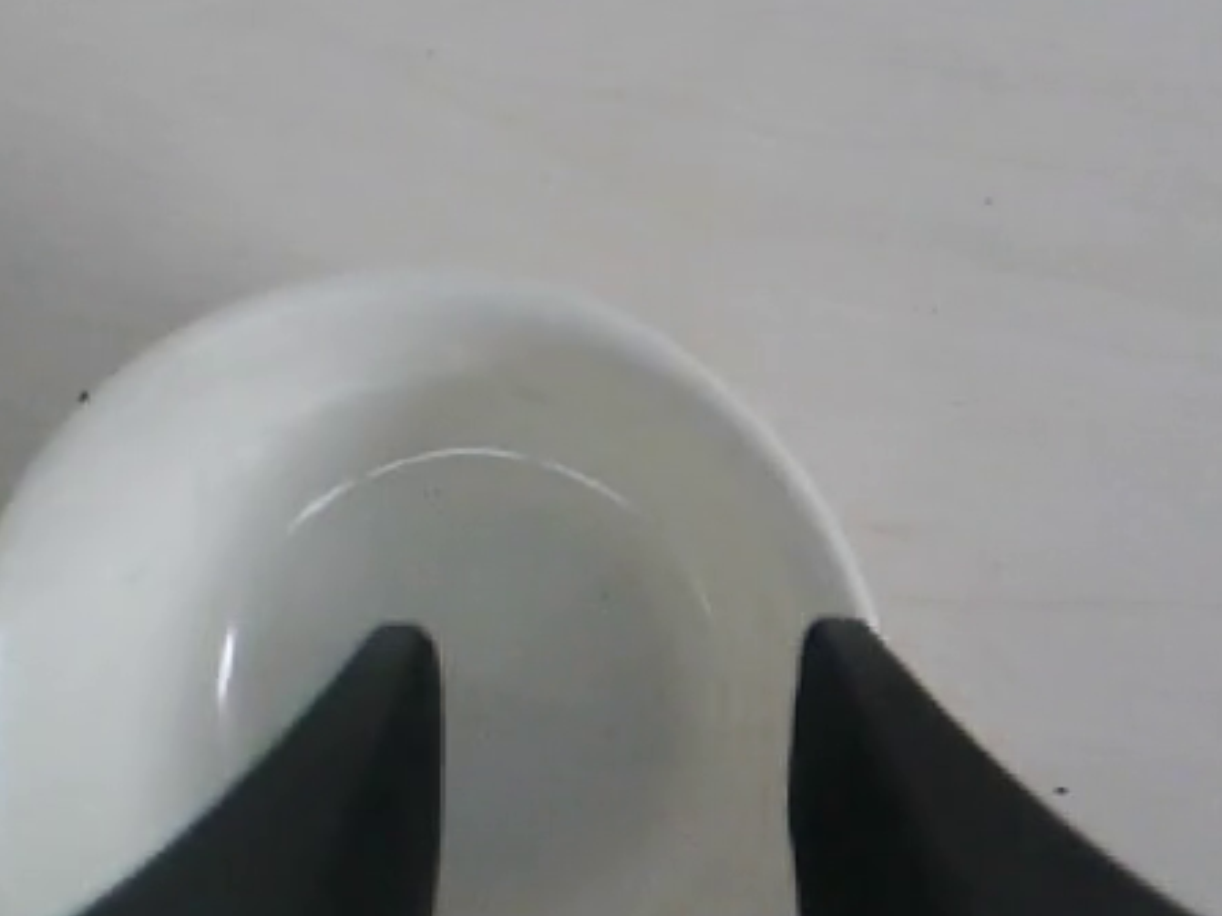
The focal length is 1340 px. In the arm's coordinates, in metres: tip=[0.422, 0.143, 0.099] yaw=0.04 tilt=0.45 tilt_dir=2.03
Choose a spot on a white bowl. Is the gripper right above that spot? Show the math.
White bowl: at (463, 403)
Going straight down, the gripper lands at: (726, 591)
Gap right in the image ≈ -0.038 m
Gap up in the image ≈ 0.030 m
Image right, in the arm's axes = (cos(yaw), sin(yaw)) = (cos(0.04), sin(0.04)) = (0.999, 0.040)
Image up, in the arm's axes = (-sin(yaw), cos(yaw)) = (-0.040, 0.999)
Move = gap right · image right + gap up · image up = -0.038 · (0.999, 0.040) + 0.030 · (-0.040, 0.999) = (-0.039, 0.028) m
Target = tip + move = (0.422, 0.143) + (-0.039, 0.028) = (0.383, 0.171) m
Length of the move = √((-0.039)² + 0.028²) = 0.048 m
Lined up (within 0.02 m)? 0.048 ≥ 0.02, so no
